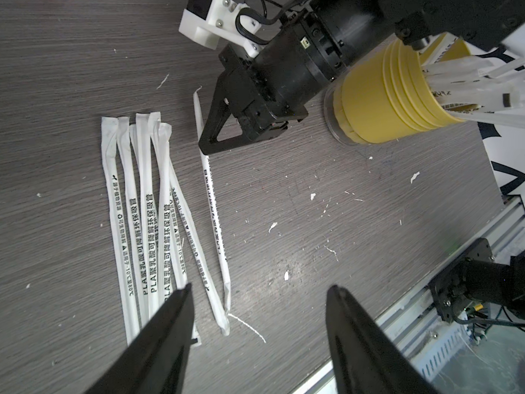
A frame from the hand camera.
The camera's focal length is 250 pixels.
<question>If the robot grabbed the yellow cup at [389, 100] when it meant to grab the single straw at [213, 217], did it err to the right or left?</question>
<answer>right</answer>
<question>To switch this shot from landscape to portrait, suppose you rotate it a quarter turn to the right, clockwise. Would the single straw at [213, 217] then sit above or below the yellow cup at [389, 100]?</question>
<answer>above</answer>
